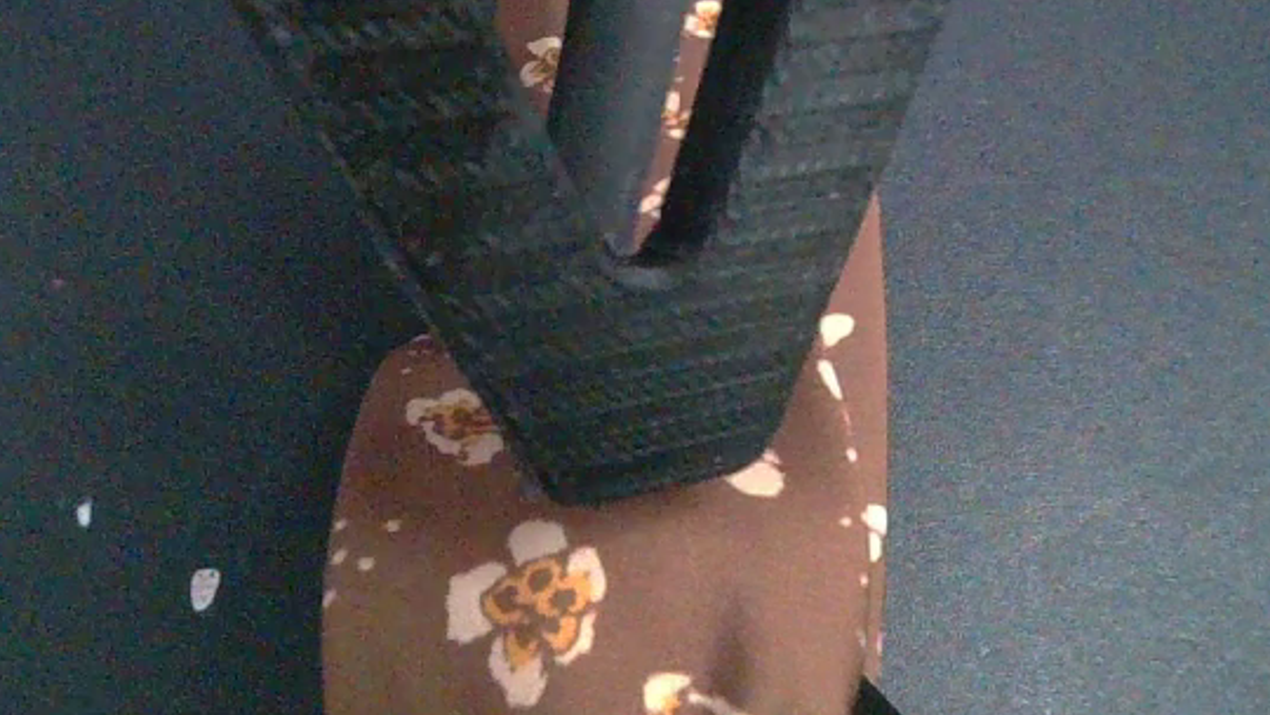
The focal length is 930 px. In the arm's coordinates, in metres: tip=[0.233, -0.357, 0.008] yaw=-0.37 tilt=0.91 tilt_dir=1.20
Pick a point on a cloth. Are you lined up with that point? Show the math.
Cloth: at (586, 697)
Where the gripper would land if it went straight down: (612, 657)
Offset right in the image: about -0.001 m
Offset up in the image: about -0.008 m
Image right, in the arm's axes = (cos(yaw), sin(yaw)) = (cos(-0.37), sin(-0.37)) = (0.932, -0.362)
Image up, in the arm's axes = (-sin(yaw), cos(yaw)) = (0.362, 0.932)
Move = offset right * image right + offset up * image up = -0.001 * (0.932, -0.362) + (-0.008) * (0.362, 0.932) = (-0.004, -0.007) m
New position = tip + move = (0.233, -0.357) + (-0.004, -0.007) = (0.229, -0.364) m
Distance to move = sqrt((-0.004)^2 + (-0.007)^2) = 0.008 m
Lined up (within 0.02 m)? 0.008 < 0.02, so yes
